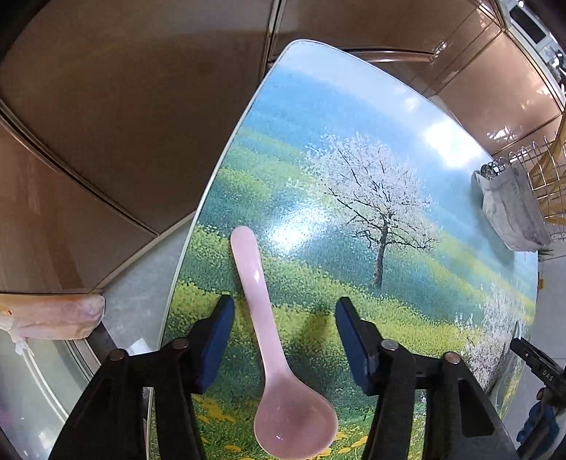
From the viewpoint of this photo, the picture-printed table near <353, 120> is seventeen centimetres away.
The camera sees the pink spoon near <269, 343> at a depth of eleven centimetres.
The distance separating the picture-printed table near <353, 120> and the pink spoon near <269, 343> is roughly eighteen centimetres.
The z-distance from the camera to the spot at pixel <445, 94> is eighty-two centimetres.
